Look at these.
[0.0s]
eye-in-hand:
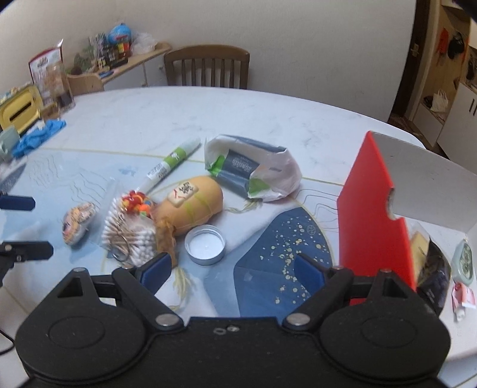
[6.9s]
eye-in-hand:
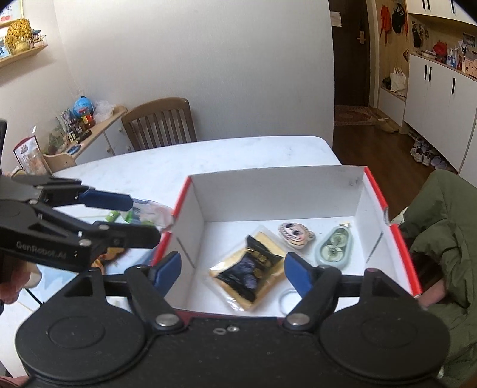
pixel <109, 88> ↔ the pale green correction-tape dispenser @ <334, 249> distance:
1.456 meters
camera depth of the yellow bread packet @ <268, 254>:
0.277 meters
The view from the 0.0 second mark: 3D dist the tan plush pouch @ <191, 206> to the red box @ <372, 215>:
0.162 meters
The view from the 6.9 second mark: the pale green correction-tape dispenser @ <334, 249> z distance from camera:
0.295 meters
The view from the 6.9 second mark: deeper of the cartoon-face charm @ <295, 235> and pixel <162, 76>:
pixel <162, 76>
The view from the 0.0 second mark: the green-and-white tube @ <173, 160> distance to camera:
0.295 meters
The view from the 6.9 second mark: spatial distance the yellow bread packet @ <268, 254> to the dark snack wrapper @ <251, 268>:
0.035 meters
